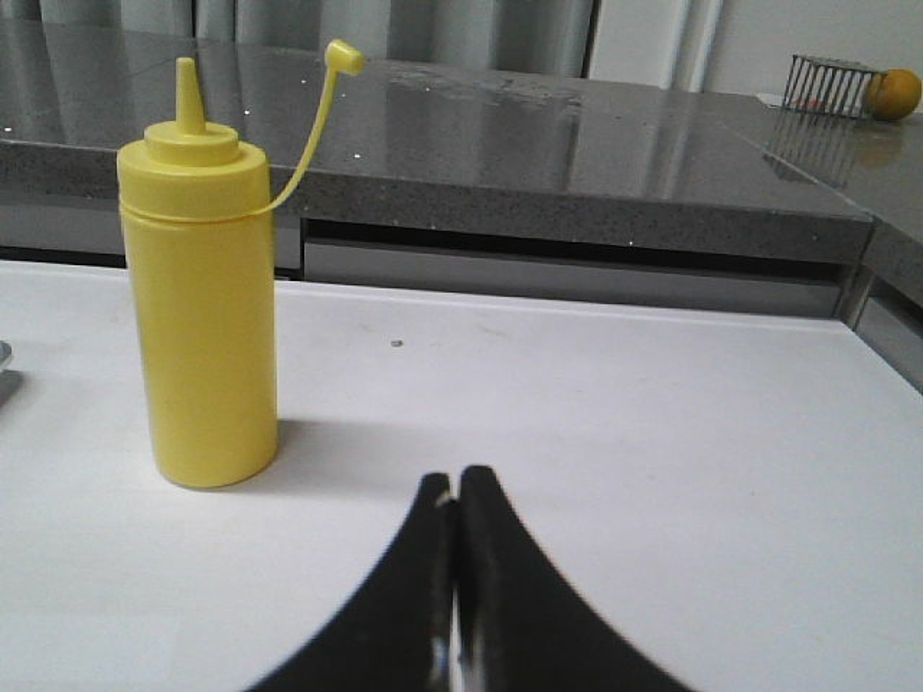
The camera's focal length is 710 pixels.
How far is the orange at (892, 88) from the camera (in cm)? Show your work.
Physical size ≈ 6.8 cm
Edge pixels: (892, 69), (892, 120)
Apparent size = 120 - 69 = 51 px
Distance from the camera = focal length × physical size / apparent size = 710 × 6.8 / 51 = 94.7 cm
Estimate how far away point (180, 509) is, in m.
0.347
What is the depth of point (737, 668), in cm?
30.1
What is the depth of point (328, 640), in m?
0.072
